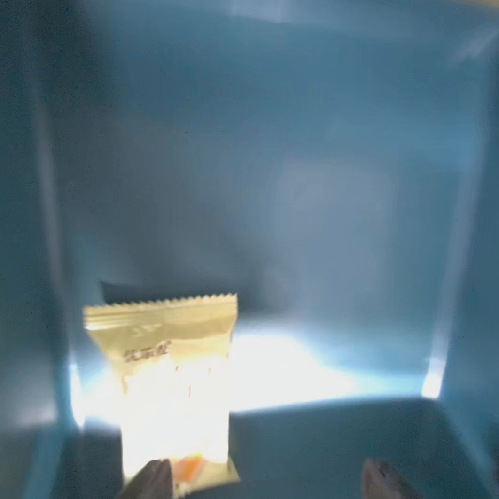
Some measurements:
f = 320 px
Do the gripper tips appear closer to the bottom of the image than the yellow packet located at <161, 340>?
Yes
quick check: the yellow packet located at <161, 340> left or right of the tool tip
Left
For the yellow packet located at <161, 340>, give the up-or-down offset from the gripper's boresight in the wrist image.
Up 0.7 cm
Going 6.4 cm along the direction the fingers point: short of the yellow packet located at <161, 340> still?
No
